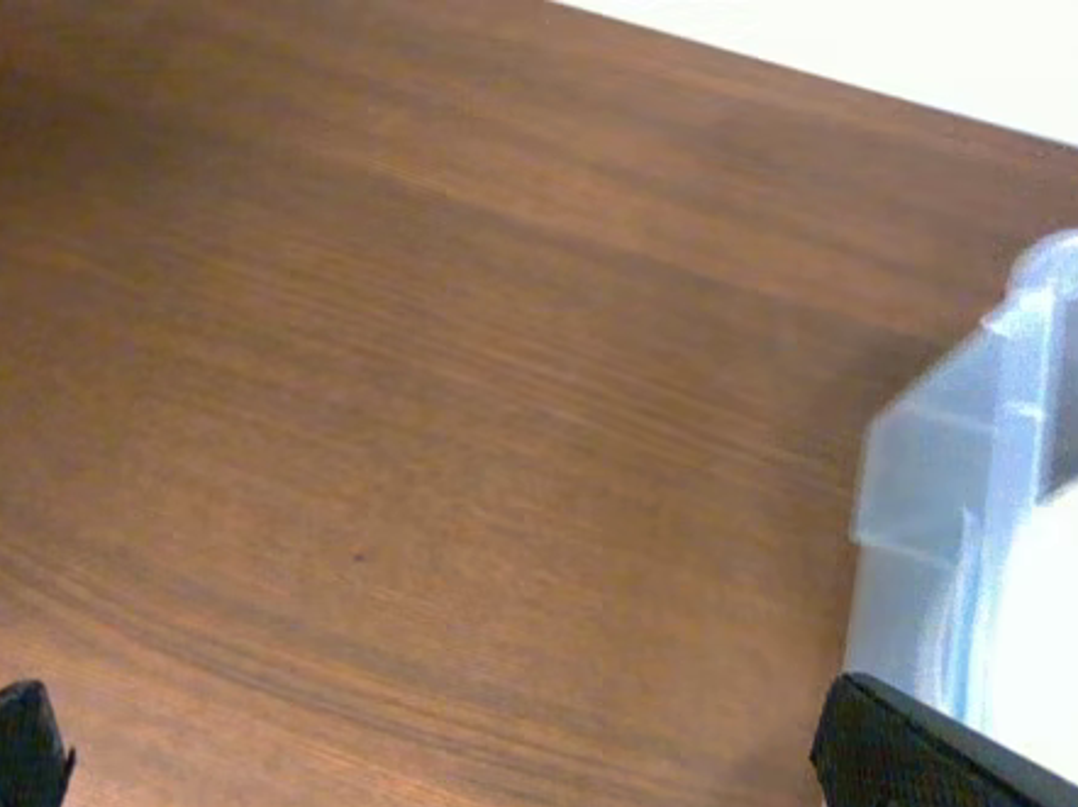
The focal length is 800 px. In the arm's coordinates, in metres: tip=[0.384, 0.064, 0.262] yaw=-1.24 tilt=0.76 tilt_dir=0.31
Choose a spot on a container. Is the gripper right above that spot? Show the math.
Container: pixel (1076, 388)
Where the gripper would land: (435, 699)
Error right in the picture ≈ 0.269 m
Error up in the picture ≈ 0.127 m
Picture right, in the arm's axes = (cos(yaw), sin(yaw)) = (cos(-1.24), sin(-1.24)) = (0.325, -0.946)
Picture up, in the arm's axes = (-sin(yaw), cos(yaw)) = (0.946, 0.325)
Move = error right × picture right + error up × picture up = 0.269 × (0.325, -0.946) + 0.127 × (0.946, 0.325) = (0.208, -0.213) m
Target = tip + move = (0.384, 0.064) + (0.208, -0.213) = (0.592, -0.149) m
Distance to move = √(0.208² + (-0.213)²) = 0.298 m
Lined up (within 0.02 m)? 0.298 ≥ 0.02, so no
